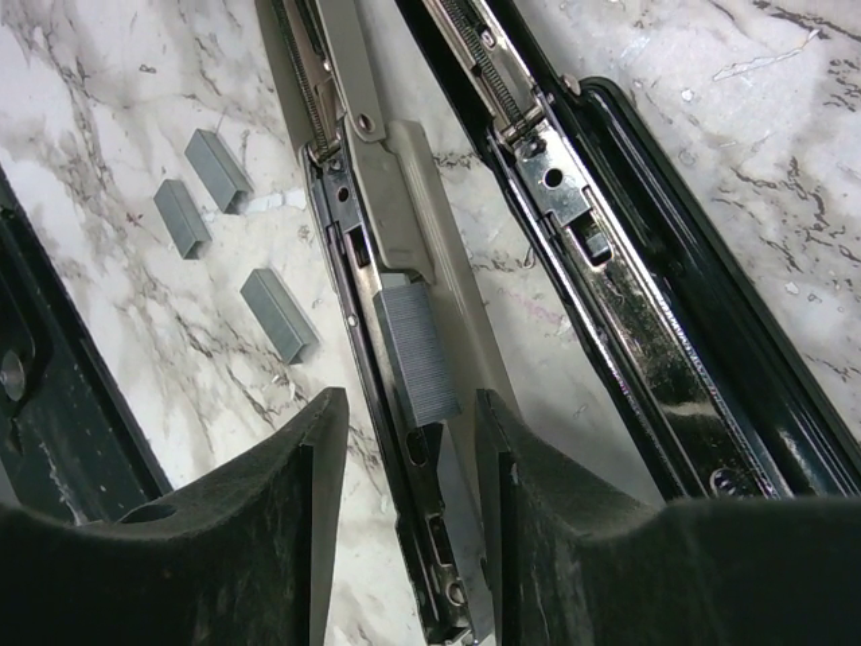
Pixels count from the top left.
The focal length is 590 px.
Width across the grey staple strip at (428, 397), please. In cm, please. Looks like 1.3 centimetres.
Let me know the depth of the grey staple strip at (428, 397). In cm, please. About 14.0 centimetres.
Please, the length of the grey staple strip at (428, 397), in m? My estimate is 0.035 metres.
